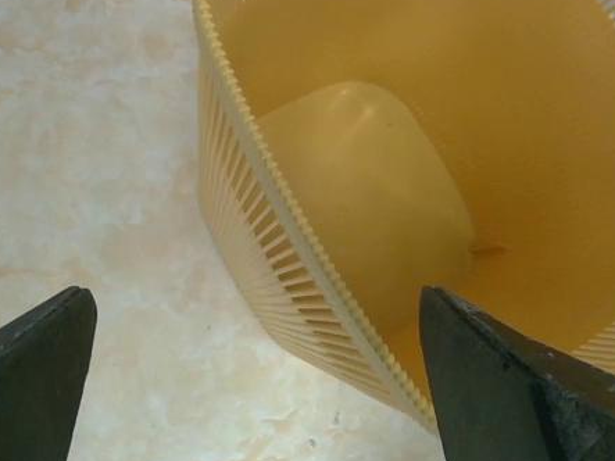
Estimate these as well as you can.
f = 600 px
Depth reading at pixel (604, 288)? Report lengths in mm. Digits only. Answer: 333
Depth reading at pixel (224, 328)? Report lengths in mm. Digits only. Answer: 450
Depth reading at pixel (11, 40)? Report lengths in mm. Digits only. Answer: 445
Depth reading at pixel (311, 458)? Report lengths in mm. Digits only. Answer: 450
